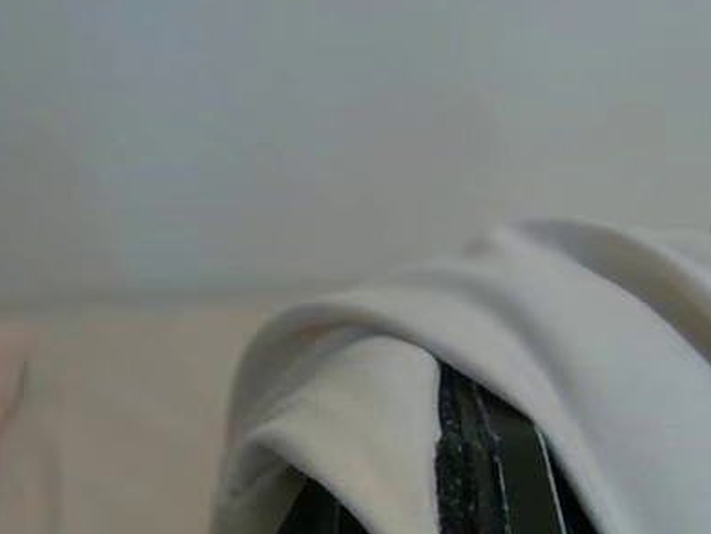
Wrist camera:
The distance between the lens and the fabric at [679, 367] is 9.3 cm.
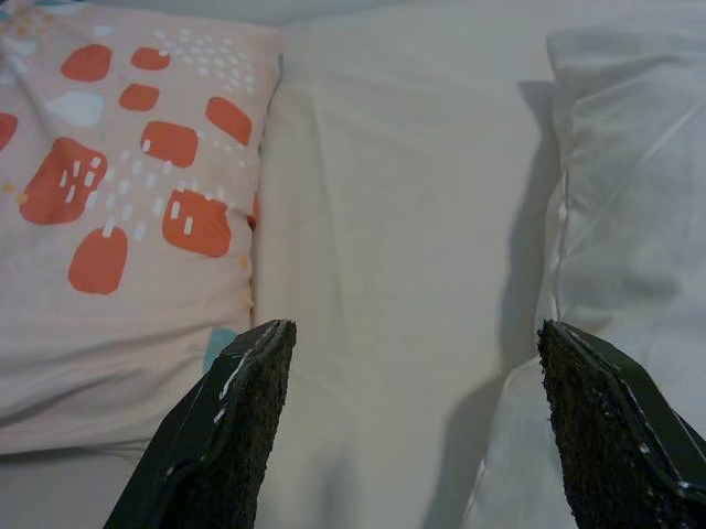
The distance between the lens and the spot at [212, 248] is 43.0 cm.
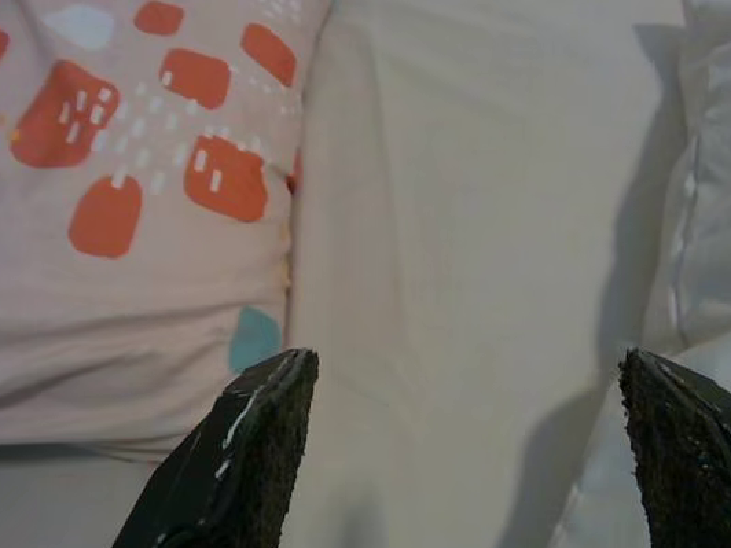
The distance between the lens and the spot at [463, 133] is 55.3 cm.
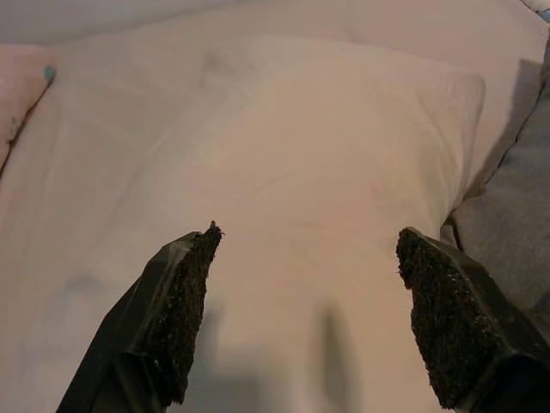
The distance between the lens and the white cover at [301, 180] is 26.6 cm.
